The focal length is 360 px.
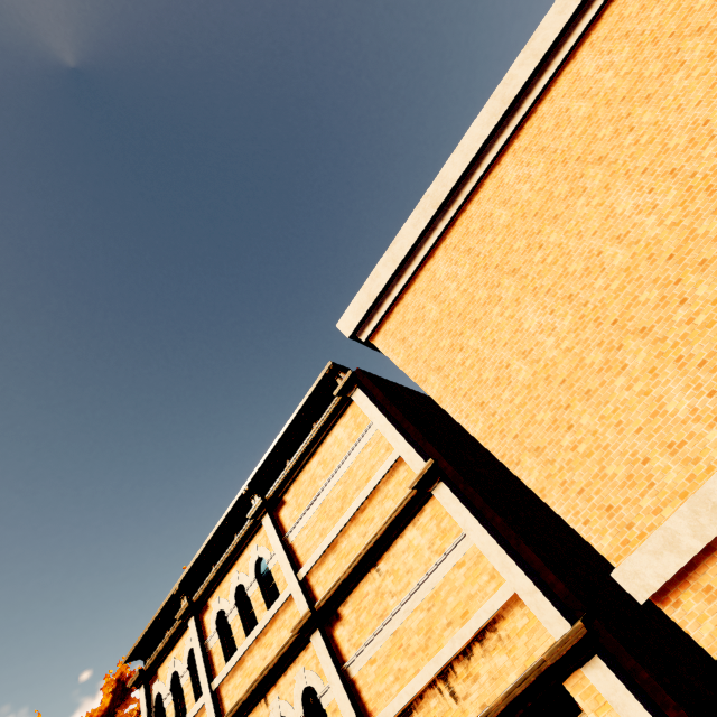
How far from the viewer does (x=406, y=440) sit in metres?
7.00

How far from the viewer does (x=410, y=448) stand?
22.6ft

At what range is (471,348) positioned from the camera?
22.5ft

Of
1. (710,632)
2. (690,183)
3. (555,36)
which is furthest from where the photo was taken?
(555,36)

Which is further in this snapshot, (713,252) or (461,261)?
(461,261)

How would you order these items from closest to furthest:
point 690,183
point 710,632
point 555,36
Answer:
1. point 710,632
2. point 690,183
3. point 555,36

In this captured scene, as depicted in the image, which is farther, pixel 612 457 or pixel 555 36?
pixel 555 36

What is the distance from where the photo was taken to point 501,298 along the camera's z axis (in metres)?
6.75

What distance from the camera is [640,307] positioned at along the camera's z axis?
17.4ft

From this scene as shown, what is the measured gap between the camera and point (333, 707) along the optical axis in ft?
21.7

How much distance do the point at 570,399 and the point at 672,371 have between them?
4.20 feet

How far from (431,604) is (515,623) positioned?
4.46ft

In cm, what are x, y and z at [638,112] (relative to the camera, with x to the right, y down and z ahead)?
(475, -417, 609)

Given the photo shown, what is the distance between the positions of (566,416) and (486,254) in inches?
136

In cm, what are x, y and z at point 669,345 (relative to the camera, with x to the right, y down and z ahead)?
(431, -18, 497)

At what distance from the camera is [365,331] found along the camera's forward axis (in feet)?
28.3

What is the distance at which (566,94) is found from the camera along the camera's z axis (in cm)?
704

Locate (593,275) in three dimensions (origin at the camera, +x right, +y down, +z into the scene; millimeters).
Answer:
(3823, -1360, 5840)

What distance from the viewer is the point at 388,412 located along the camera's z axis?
7.88m

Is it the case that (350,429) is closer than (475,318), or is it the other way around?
(475,318)

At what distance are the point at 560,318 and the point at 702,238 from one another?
2.03m

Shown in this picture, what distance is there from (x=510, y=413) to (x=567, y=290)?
7.49 ft

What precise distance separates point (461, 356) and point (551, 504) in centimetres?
288
